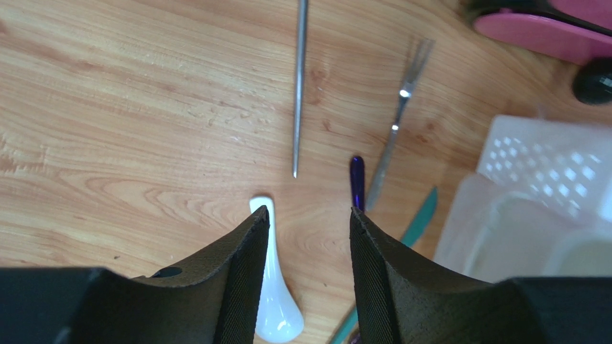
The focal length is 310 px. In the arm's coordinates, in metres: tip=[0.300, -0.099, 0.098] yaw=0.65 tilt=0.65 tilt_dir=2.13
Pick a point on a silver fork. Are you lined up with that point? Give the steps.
Silver fork: pixel (426, 46)
Spot straight below the gripper: (302, 172)
Gap right in the image: about 0.087 m
Gap up in the image: about 0.092 m
Image right, in the arm's axes = (cos(yaw), sin(yaw)) = (cos(0.65), sin(0.65)) = (0.796, 0.605)
Image up, in the arm's axes = (-sin(yaw), cos(yaw)) = (-0.605, 0.796)
Move = gap right * image right + gap up * image up = 0.087 * (0.796, 0.605) + 0.092 * (-0.605, 0.796) = (0.014, 0.126) m
Goal = tip + move = (0.300, -0.099) + (0.014, 0.126) = (0.314, 0.027) m
Length of the move = sqrt(0.014^2 + 0.126^2) = 0.127 m
Lined up (within 0.02 m)? 0.127 >= 0.02, so no
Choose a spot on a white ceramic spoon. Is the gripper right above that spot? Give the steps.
White ceramic spoon: pixel (279, 326)
Spot straight below the gripper: (302, 172)
Gap right in the image: about -0.019 m
Gap up in the image: about -0.131 m
Image right, in the arm's axes = (cos(yaw), sin(yaw)) = (cos(0.65), sin(0.65)) = (0.796, 0.605)
Image up, in the arm's axes = (-sin(yaw), cos(yaw)) = (-0.605, 0.796)
Move = gap right * image right + gap up * image up = -0.019 * (0.796, 0.605) + (-0.131) * (-0.605, 0.796) = (0.064, -0.116) m
Goal = tip + move = (0.300, -0.099) + (0.064, -0.116) = (0.364, -0.215) m
Length of the move = sqrt(0.064^2 + (-0.116)^2) = 0.132 m
Lined up (within 0.02 m)? 0.132 >= 0.02, so no
